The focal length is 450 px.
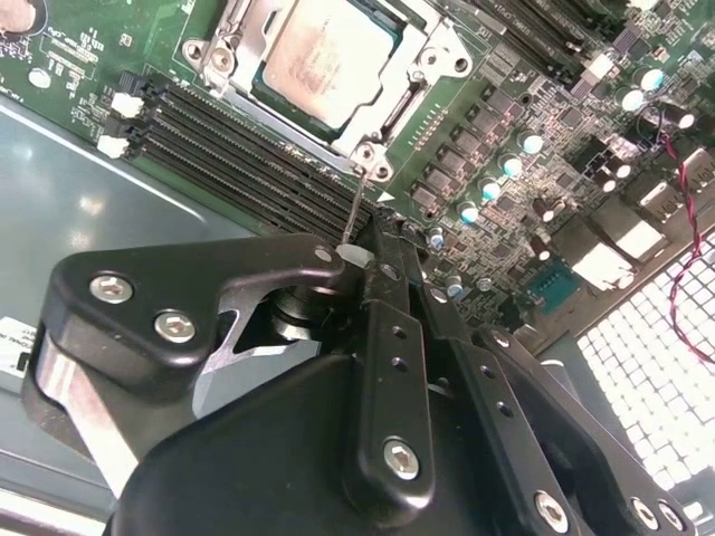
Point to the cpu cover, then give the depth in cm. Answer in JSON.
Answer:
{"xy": [436, 57], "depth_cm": 17.4}

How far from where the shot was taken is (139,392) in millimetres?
67

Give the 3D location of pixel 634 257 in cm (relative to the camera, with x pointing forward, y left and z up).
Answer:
(19.5, -12.4, 0.4)

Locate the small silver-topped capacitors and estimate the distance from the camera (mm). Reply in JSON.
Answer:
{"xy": [511, 166], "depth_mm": 194}

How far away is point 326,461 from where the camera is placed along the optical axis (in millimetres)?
65

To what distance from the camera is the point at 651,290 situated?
7.40 inches

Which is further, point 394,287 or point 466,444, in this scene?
point 394,287

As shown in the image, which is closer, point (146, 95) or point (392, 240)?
point (392, 240)

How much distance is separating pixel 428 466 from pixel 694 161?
19.3 cm

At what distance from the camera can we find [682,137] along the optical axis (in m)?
0.19

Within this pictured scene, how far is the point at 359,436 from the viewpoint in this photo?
6.4cm

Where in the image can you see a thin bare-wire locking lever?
(354, 212)

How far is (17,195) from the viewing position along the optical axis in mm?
212

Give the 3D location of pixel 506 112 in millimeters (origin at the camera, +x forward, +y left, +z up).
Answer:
(184, -63, 64)

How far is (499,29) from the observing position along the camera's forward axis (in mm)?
172

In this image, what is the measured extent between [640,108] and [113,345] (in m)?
0.21

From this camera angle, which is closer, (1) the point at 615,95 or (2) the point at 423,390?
(2) the point at 423,390

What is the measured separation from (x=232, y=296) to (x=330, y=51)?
0.12 meters

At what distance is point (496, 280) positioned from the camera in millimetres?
238

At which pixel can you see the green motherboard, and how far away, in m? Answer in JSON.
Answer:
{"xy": [91, 57], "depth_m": 0.183}
